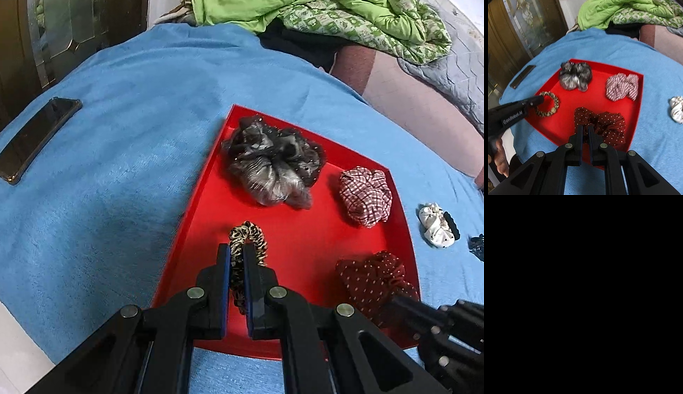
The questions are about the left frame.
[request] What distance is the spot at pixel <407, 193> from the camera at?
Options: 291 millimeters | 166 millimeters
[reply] 291 millimeters
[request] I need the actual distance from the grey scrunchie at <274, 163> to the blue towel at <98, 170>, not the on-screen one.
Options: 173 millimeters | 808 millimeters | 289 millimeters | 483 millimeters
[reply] 173 millimeters
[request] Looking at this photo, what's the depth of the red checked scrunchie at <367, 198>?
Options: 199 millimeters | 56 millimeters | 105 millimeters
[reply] 199 millimeters
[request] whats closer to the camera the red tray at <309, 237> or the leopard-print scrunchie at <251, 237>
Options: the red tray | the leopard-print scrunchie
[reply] the leopard-print scrunchie
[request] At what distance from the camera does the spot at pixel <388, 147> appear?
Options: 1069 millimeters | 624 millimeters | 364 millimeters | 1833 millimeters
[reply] 364 millimeters
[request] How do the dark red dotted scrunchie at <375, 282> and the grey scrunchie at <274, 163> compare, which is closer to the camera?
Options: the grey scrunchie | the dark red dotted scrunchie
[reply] the dark red dotted scrunchie
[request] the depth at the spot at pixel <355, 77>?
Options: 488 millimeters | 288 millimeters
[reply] 488 millimeters
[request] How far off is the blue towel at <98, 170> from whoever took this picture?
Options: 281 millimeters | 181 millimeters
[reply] 181 millimeters
